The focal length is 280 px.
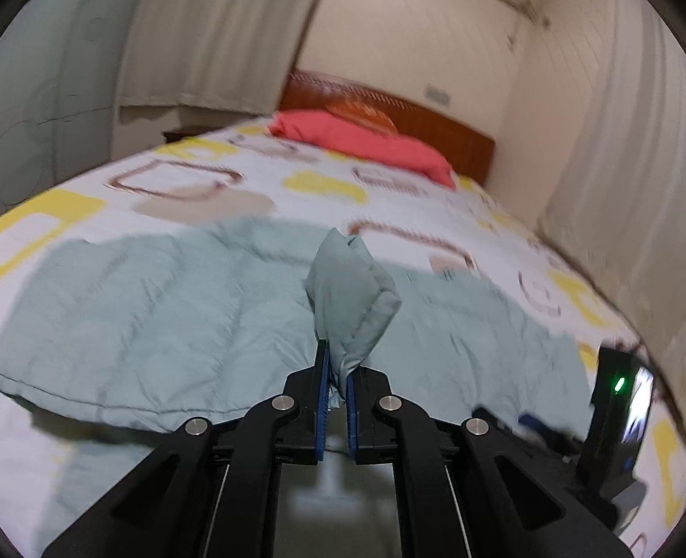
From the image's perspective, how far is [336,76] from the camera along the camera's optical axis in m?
1.345

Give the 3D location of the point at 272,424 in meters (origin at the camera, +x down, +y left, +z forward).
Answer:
(0.040, 0.019, 0.067)

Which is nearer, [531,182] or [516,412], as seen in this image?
[516,412]

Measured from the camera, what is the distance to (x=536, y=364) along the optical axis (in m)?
0.260

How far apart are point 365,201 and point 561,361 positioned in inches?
18.74

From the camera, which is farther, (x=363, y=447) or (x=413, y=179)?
(x=413, y=179)

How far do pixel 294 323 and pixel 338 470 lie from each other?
0.345ft

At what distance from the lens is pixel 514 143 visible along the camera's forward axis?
1.279 m

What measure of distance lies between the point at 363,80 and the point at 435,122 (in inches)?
19.88

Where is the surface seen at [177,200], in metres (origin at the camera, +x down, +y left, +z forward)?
(-0.117, 0.245, 0.352)

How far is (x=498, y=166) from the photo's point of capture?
4.732ft

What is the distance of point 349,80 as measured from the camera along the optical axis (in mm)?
1357

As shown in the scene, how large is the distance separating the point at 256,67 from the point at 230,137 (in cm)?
85.6

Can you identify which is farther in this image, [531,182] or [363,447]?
[531,182]

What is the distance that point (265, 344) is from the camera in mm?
169

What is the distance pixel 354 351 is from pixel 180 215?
32.3 cm

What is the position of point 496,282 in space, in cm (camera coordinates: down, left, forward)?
(0.5, -27.2, 44.2)

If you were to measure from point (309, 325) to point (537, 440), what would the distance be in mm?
226

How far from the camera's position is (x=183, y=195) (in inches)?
14.66

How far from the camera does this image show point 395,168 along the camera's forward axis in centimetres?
111.1

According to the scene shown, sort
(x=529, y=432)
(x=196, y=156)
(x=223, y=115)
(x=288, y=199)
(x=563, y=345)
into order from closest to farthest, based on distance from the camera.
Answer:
(x=529, y=432)
(x=563, y=345)
(x=288, y=199)
(x=196, y=156)
(x=223, y=115)

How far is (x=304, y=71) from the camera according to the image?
4.327 feet

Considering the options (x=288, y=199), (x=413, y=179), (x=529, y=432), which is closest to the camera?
(x=529, y=432)
